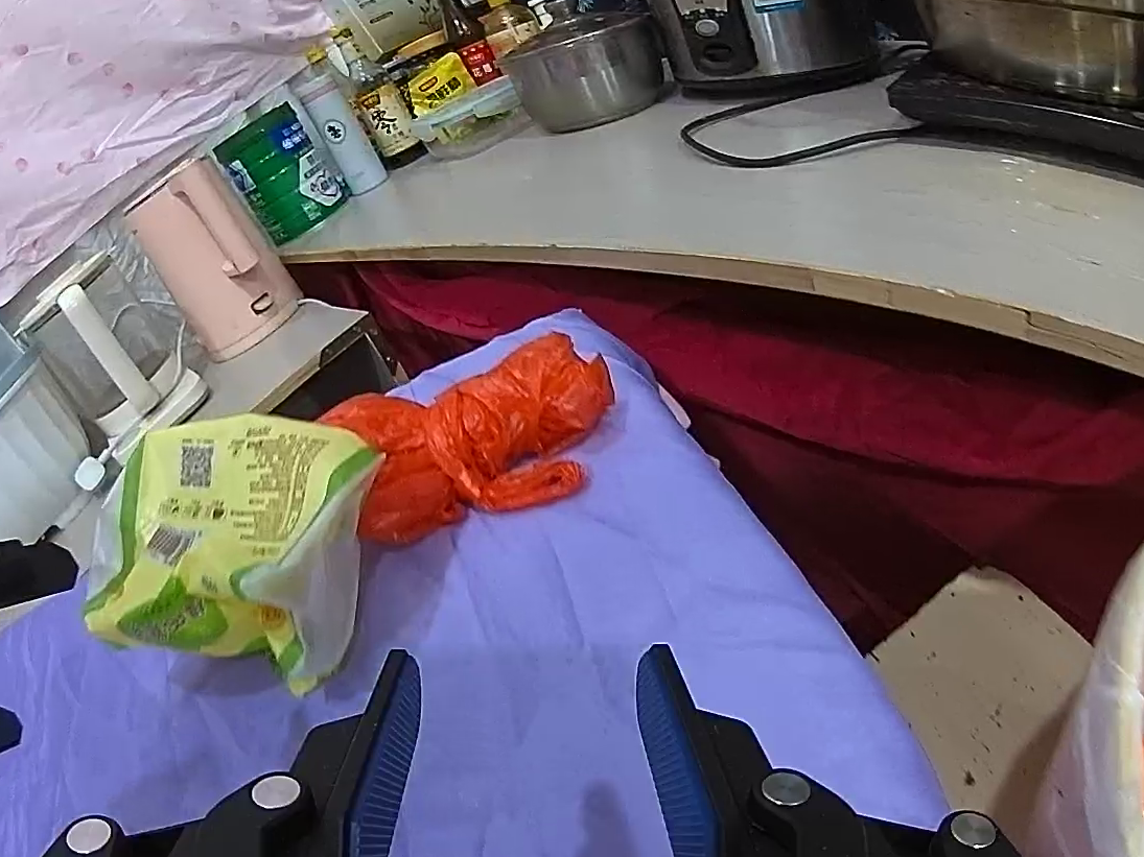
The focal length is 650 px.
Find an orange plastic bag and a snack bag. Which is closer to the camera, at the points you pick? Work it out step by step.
Orange plastic bag: at (450, 454), depth ≈ 29.7 cm
Snack bag: at (224, 539), depth ≈ 23.9 cm
Depths: 23.9 < 29.7
Answer: snack bag
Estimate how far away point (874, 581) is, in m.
0.523
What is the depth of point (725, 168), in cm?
42.2
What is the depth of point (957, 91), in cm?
30.3
